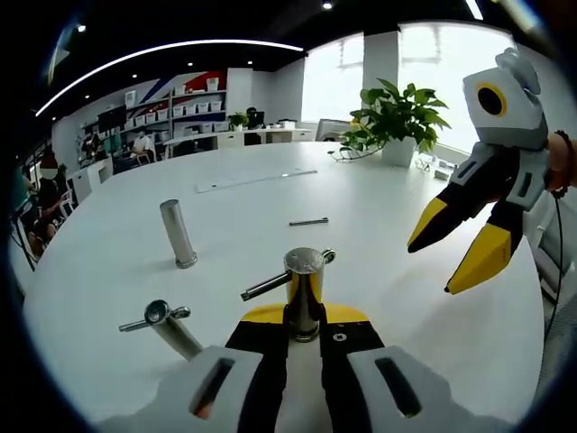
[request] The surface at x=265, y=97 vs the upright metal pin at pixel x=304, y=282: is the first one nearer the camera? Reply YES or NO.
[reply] NO
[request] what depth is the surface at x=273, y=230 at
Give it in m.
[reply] 0.233 m.
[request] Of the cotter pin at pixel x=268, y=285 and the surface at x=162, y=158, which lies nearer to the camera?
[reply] Pretty sure it's the cotter pin at pixel x=268, y=285.
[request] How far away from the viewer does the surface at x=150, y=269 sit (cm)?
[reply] The depth is 15.1 cm.
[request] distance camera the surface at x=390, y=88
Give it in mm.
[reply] Depth: 557 mm.
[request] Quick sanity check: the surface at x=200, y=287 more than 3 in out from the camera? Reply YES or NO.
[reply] YES
